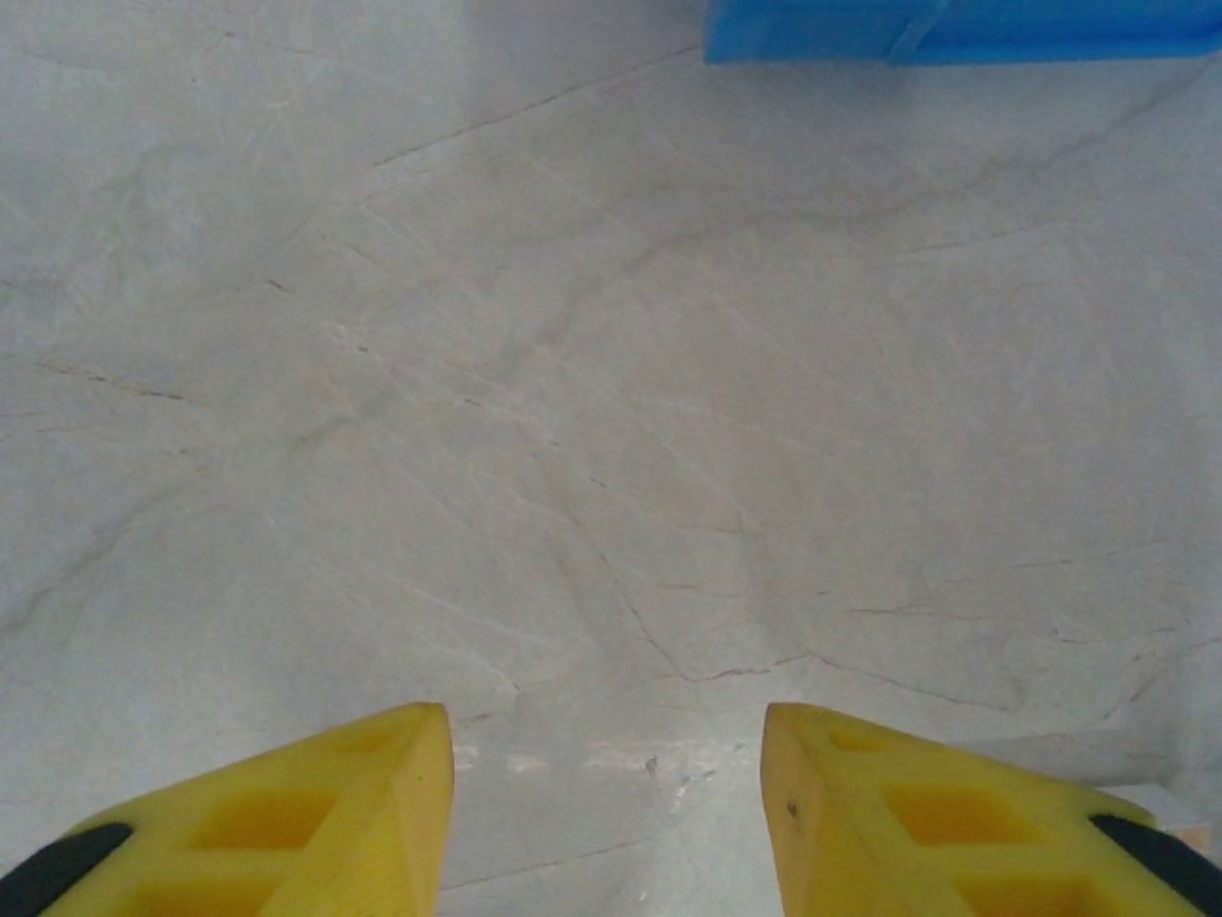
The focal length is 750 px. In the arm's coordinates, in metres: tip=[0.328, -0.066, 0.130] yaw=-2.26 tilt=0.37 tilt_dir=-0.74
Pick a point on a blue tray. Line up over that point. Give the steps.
Blue tray: at (955, 31)
Where the gripper would land: (595, 557)
Gap right in the picture ≈ 0.073 m
Gap up in the picture ≈ 0.116 m
Picture right, in the arm's axes = (cos(yaw), sin(yaw)) = (cos(-2.26), sin(-2.26)) = (-0.636, -0.772)
Picture up, in the arm's axes = (-sin(yaw), cos(yaw)) = (0.772, -0.636)
Move = gap right × picture right + gap up × picture up = 0.073 × (-0.636, -0.772) + 0.116 × (0.772, -0.636) = (0.043, -0.130) m
Goal = tip + move = (0.328, -0.066) + (0.043, -0.130) = (0.371, -0.196) m
Length of the move = √(0.043² + (-0.130)²) = 0.137 m
Lined up before the move (within 0.02 m)? 0.137 ≥ 0.02, so no
